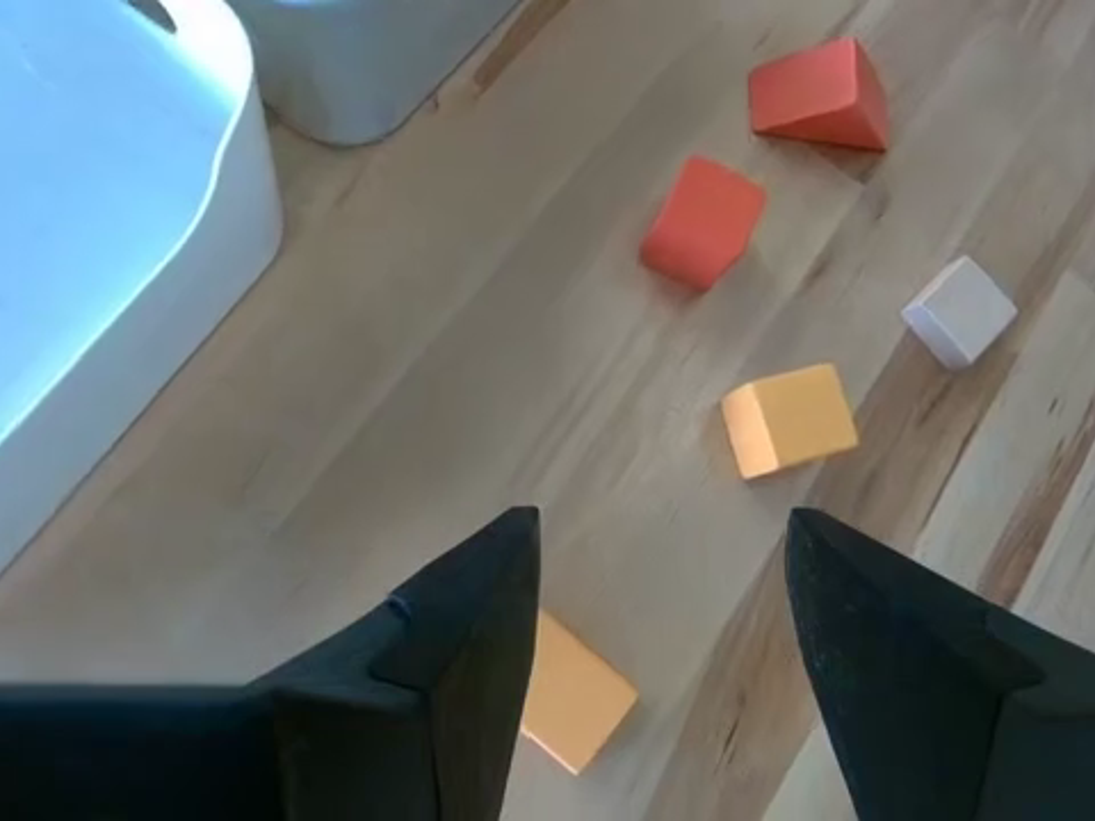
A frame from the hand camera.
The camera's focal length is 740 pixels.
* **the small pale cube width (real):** 3.5 centimeters.
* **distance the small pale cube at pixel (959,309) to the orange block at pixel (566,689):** 19.6 centimeters.
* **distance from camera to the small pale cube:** 27.4 centimeters.
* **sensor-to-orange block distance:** 22.0 centimeters.
